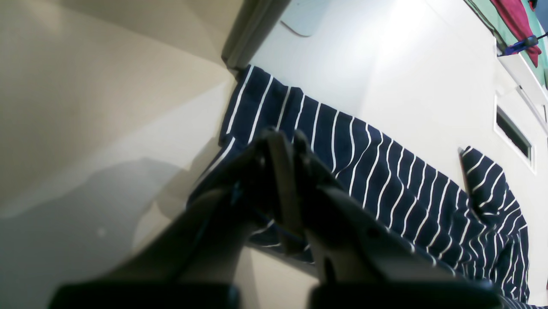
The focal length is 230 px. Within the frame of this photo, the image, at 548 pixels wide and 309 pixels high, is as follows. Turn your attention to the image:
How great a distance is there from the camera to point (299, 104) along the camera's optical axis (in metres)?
0.281

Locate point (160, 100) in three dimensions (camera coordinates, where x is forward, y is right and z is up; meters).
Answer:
(0.227, -0.116, 0.055)

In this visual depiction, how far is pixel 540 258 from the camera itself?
0.447 m

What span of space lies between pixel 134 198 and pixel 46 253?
69 millimetres

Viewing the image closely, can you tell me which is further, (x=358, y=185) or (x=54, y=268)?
(x=358, y=185)

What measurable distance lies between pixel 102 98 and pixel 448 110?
49.8cm

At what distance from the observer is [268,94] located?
0.268 metres

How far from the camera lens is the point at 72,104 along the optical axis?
0.651ft

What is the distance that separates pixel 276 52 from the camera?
0.289m

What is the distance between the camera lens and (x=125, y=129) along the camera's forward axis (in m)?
0.211

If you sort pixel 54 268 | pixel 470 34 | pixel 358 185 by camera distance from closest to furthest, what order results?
pixel 54 268, pixel 358 185, pixel 470 34

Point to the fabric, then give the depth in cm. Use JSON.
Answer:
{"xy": [376, 180], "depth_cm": 31.1}

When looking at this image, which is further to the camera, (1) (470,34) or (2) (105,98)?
(1) (470,34)

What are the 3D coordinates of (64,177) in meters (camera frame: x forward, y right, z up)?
(0.187, -0.175, -0.017)

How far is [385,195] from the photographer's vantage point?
31.2 cm

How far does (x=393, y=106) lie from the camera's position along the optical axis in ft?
1.159

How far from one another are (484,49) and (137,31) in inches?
26.25

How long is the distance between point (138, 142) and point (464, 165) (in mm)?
477
